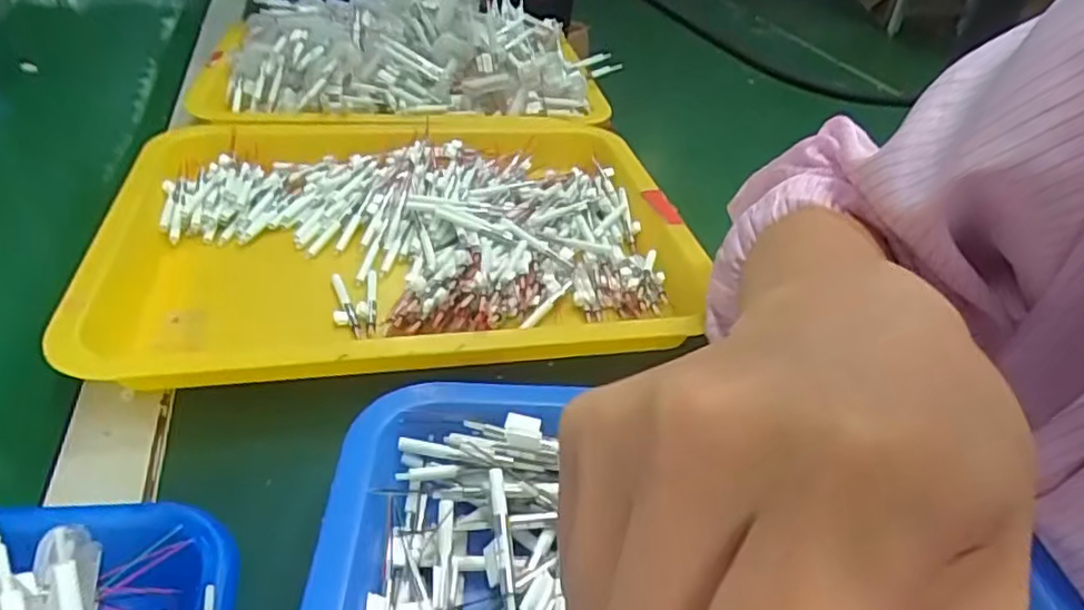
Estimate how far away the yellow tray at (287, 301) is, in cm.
43.9
